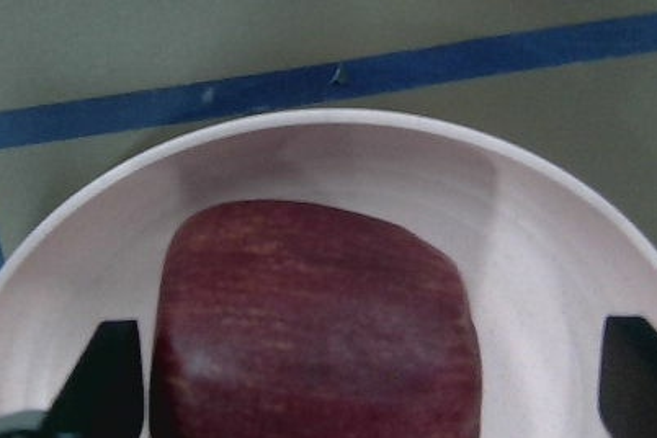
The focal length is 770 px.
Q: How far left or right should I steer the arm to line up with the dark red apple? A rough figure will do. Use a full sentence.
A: The off-center distance of the dark red apple from the gripper centerline is 1 centimeter to the left.
